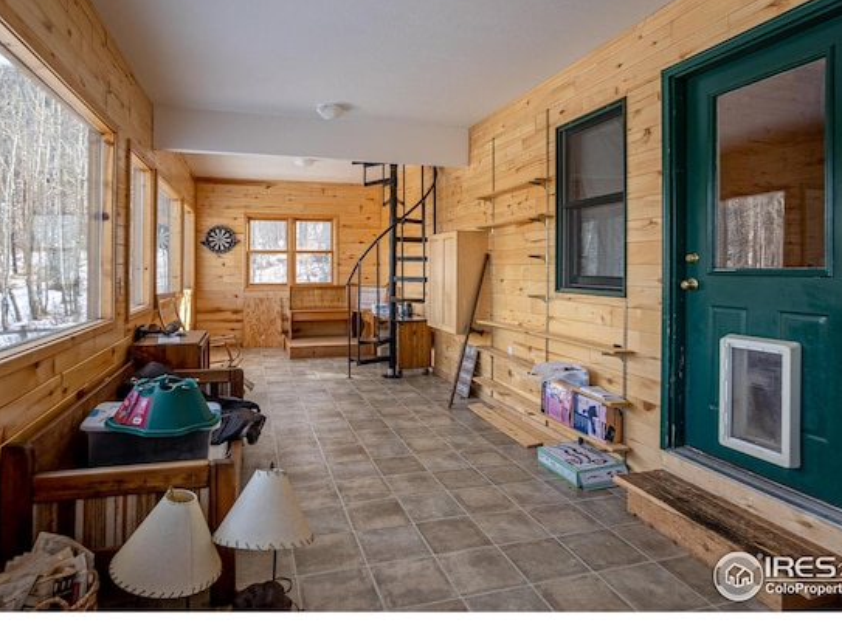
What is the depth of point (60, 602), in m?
1.610
